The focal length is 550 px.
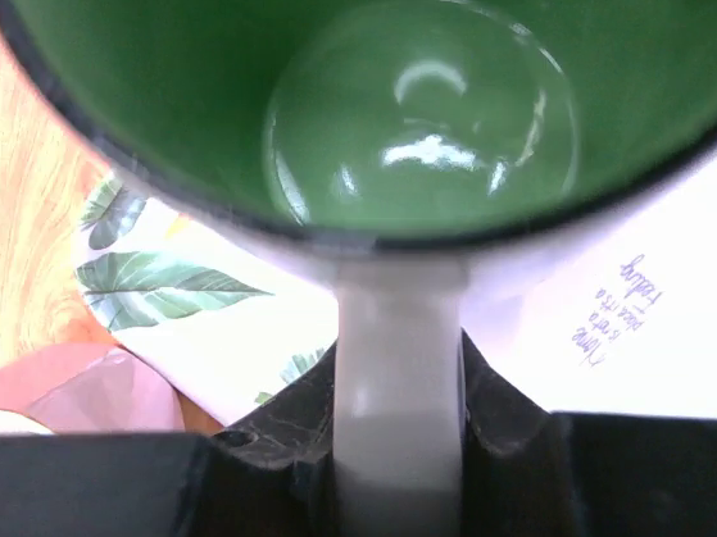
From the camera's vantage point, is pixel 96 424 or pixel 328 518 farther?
pixel 96 424

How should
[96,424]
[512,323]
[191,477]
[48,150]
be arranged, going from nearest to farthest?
[191,477] < [96,424] < [48,150] < [512,323]

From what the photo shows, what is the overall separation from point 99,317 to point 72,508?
214 mm

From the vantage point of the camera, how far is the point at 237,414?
0.820 feet

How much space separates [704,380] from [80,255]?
308mm

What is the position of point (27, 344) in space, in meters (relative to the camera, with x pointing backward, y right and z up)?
(-0.244, -0.140, -0.032)

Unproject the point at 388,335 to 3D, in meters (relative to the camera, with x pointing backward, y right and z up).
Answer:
(-0.083, 0.005, -0.010)

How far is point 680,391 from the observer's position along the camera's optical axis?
27.9cm

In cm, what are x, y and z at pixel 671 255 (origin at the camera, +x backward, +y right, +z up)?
(-27.1, 16.2, 0.7)

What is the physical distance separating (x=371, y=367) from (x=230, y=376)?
18.2cm

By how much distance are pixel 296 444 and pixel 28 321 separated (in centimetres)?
21.4

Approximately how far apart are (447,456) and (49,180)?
223 mm

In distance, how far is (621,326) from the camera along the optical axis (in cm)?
27.1

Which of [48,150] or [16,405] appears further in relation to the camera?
[48,150]

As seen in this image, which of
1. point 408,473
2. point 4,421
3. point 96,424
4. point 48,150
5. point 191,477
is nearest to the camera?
point 191,477

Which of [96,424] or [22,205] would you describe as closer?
[96,424]

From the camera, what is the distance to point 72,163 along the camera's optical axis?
239 millimetres

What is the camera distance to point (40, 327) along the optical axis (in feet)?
0.80

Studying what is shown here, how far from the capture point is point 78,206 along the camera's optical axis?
0.24m

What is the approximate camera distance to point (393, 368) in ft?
0.27

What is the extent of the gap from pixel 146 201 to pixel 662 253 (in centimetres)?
24.8

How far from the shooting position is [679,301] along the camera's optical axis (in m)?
0.27

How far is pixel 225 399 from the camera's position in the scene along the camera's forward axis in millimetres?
249
